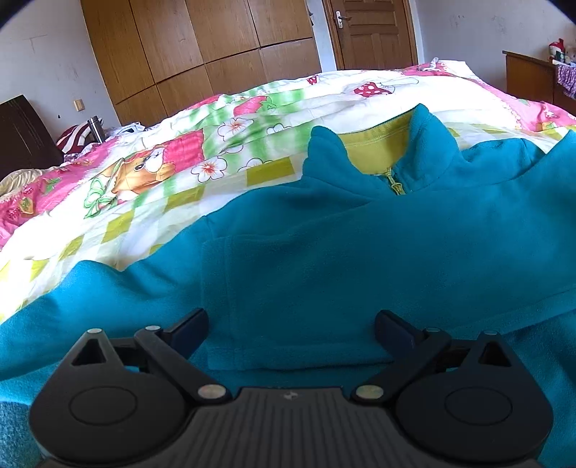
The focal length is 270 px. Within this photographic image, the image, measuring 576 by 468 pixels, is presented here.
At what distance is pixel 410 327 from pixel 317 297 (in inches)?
2.43

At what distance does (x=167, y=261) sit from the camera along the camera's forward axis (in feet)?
0.707

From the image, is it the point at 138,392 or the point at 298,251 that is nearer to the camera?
the point at 138,392

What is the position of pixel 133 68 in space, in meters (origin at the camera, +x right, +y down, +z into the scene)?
(-1.169, -1.364, 1.413)

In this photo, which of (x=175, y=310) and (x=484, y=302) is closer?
(x=484, y=302)

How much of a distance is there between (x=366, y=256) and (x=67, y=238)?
1.508 feet

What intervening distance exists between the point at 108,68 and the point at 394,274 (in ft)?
7.729

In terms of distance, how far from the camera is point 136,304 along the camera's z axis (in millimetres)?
167

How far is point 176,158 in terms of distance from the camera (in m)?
0.388

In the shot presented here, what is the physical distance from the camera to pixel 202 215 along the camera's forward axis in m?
0.269

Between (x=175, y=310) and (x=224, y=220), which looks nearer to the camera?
(x=175, y=310)

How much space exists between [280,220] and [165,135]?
1.856 ft

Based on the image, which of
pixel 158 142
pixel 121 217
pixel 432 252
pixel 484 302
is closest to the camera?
pixel 484 302

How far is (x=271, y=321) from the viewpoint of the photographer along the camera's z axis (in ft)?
0.487

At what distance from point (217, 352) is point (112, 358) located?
7.8cm

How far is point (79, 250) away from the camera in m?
0.300

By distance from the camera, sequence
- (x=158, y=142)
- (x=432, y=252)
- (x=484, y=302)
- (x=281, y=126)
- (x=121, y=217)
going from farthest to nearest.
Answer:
1. (x=158, y=142)
2. (x=281, y=126)
3. (x=121, y=217)
4. (x=432, y=252)
5. (x=484, y=302)

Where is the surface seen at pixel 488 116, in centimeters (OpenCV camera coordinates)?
(32.9, -22.2, 31.0)

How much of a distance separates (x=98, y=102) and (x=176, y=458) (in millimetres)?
2242

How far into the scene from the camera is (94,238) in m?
0.311

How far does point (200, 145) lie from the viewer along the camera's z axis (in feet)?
1.277

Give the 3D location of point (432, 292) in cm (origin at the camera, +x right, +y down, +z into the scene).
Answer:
(8.4, 2.4, 14.1)

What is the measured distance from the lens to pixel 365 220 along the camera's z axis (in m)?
0.187
